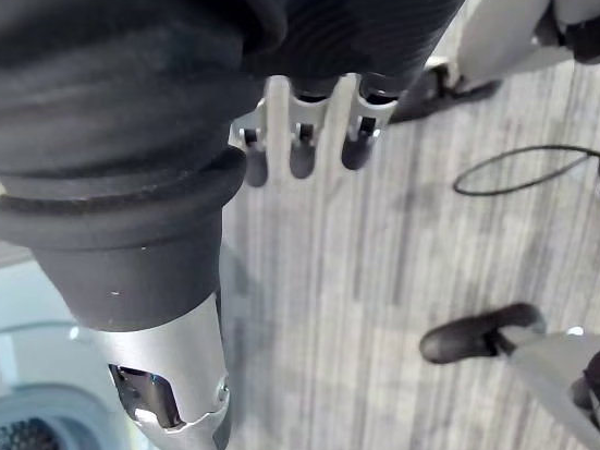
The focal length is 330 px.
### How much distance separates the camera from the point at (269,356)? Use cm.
68.8 cm

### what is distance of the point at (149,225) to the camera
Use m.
0.049 m

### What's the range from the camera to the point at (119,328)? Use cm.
6.1 cm

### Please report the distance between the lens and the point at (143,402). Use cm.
7.5 cm

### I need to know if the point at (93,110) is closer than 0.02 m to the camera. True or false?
false

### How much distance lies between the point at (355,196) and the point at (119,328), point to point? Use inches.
21.9 in

